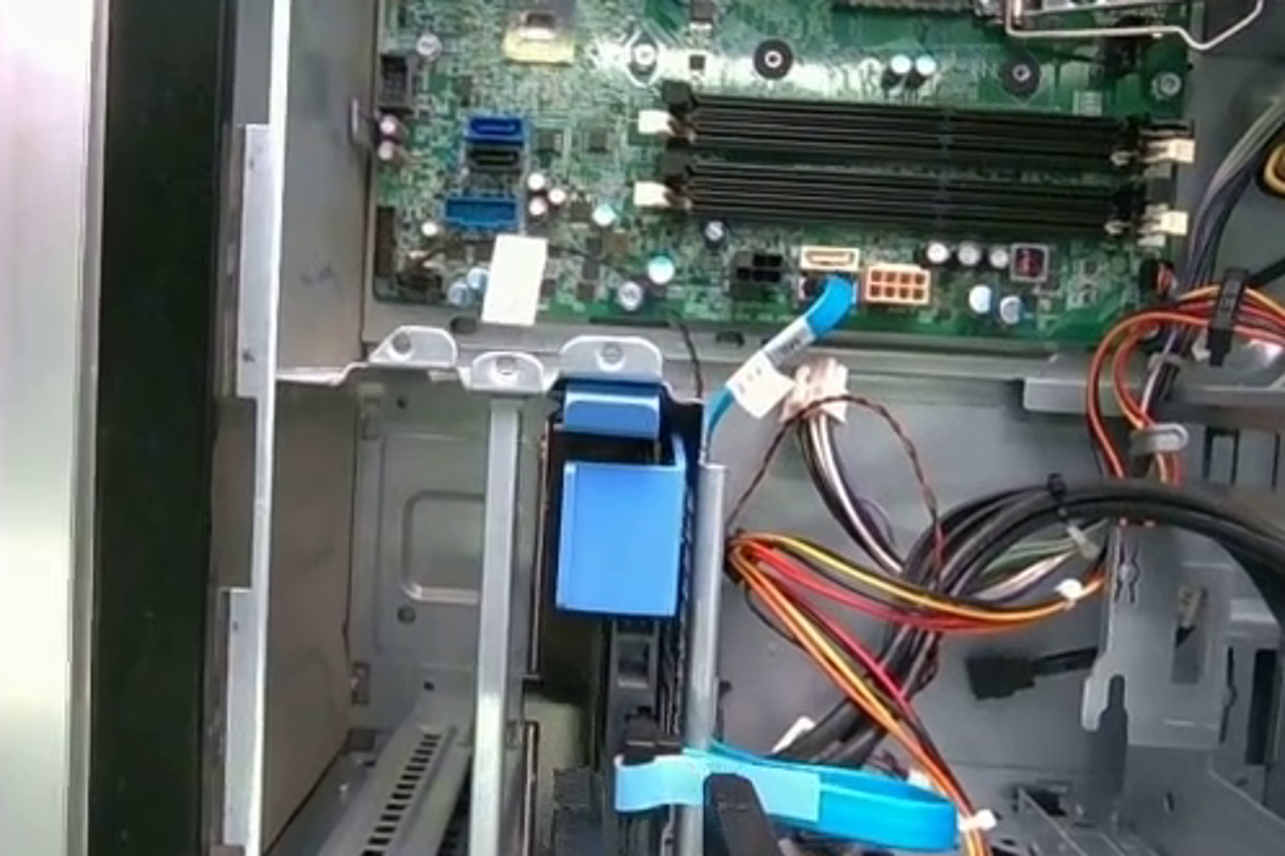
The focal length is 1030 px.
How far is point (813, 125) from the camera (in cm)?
30.5
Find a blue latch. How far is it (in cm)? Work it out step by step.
Pixel: (864, 808)
Opposite edges: (616, 770), (957, 818)
Size in pixels = √((957 − 616)² + (818 − 770)²) = 344 px
Real size ≈ 5.9 cm
Depth = focal length × real size ÷ size in pixels = 1030 × 5.9 ÷ 344 = 17.7 cm
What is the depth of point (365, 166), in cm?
31.2
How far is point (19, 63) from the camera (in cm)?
33.5
